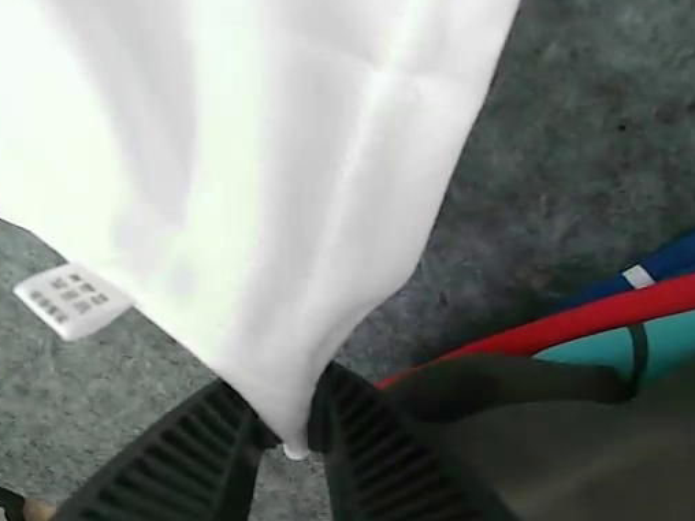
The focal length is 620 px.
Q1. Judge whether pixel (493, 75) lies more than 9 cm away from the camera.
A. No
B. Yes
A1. B

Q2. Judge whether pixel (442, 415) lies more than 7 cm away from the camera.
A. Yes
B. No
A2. A

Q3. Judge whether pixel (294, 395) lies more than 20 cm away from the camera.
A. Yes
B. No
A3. B

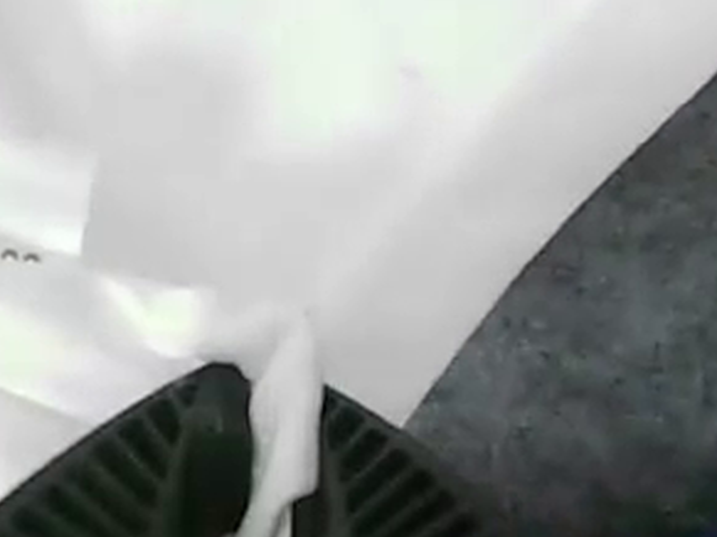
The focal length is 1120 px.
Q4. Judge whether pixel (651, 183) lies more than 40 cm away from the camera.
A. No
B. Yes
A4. A

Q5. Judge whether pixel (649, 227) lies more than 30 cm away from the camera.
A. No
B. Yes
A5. A

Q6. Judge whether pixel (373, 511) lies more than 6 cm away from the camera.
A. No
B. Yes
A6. B

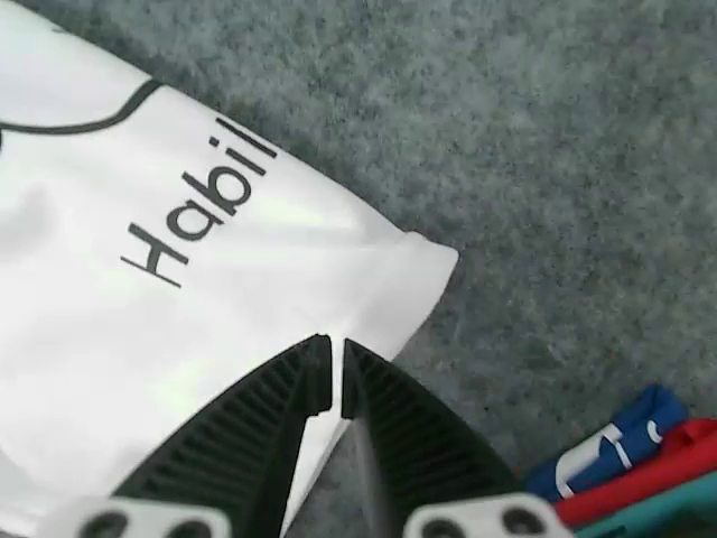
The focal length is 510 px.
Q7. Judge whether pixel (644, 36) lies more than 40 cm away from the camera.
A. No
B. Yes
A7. A

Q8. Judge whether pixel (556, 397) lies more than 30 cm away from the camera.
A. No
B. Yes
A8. A

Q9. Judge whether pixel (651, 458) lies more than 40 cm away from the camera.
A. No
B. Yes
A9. A

